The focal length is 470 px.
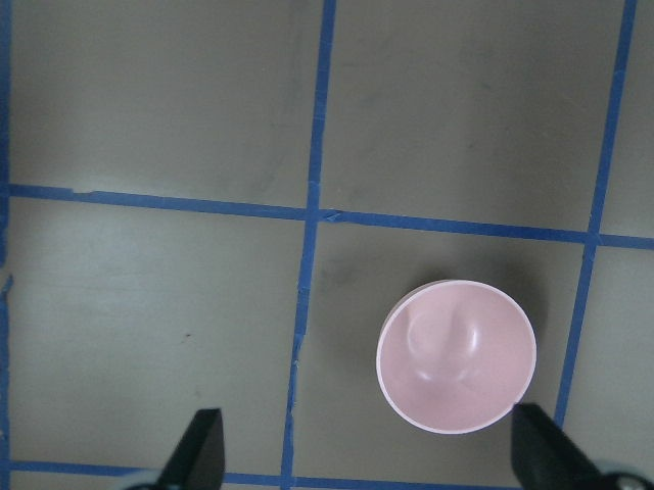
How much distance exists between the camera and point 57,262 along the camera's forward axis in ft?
1.260

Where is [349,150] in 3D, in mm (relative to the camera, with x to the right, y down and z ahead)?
(17, -77, 380)

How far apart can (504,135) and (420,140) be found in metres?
0.068

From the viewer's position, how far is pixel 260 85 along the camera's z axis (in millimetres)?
369

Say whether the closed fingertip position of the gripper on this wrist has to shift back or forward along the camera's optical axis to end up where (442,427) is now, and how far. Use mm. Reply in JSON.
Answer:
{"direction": "forward", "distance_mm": 207}

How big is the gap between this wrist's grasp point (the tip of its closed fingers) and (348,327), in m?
0.245

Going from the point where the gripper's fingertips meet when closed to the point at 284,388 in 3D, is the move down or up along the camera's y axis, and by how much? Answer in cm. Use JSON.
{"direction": "down", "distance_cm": 6.5}

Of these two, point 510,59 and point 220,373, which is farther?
point 220,373

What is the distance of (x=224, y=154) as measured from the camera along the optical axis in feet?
1.234

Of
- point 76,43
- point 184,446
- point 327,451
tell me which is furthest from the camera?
point 327,451

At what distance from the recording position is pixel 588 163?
390mm

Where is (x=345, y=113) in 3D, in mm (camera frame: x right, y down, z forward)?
(14, -105, 375)

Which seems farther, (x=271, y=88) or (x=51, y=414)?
(x=51, y=414)

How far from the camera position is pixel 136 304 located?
393mm

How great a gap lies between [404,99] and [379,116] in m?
0.023

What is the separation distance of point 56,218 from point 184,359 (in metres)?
0.154

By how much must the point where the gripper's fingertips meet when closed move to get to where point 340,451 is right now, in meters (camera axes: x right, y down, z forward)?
(-0.001, 0.126, 0.263)

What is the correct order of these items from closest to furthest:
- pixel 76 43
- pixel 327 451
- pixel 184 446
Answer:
pixel 184 446
pixel 76 43
pixel 327 451

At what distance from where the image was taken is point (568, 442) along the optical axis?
12.0 cm

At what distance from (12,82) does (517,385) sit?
1.485 feet

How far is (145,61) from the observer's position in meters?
0.363

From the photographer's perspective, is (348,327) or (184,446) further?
(348,327)

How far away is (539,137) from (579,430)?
266 millimetres

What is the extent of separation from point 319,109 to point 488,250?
0.182m

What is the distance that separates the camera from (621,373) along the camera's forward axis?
0.422 metres

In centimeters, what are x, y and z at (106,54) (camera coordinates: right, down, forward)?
(-16.9, -14.7, 36.1)

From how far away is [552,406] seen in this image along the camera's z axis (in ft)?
1.397
